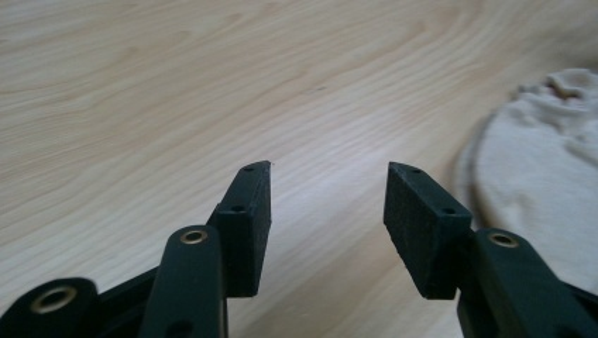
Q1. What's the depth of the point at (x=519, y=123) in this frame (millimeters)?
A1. The depth is 201 mm.

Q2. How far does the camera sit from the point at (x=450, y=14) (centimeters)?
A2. Estimated at 29 cm.

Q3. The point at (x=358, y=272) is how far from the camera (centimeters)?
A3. I'd estimate 15 cm.

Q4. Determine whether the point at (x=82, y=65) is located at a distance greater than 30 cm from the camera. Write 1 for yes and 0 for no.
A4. 0

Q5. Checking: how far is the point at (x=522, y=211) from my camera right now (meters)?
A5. Depth: 0.17 m.

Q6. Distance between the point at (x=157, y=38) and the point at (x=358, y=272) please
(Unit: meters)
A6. About 0.23 m.

